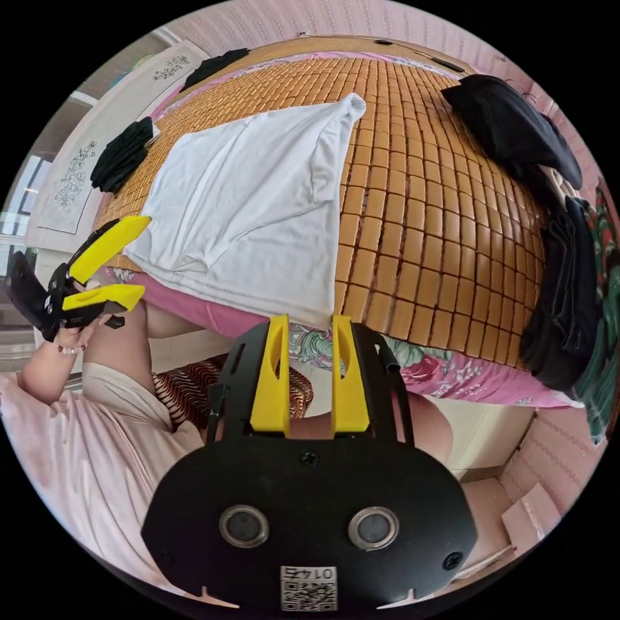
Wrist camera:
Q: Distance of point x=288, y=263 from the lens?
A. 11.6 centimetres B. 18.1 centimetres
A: B
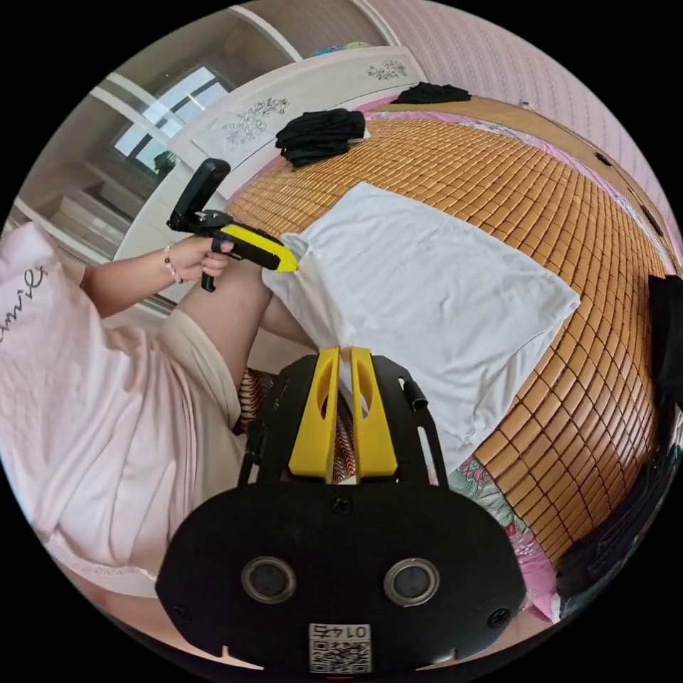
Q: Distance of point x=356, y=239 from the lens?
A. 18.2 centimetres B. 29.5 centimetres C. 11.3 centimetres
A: B
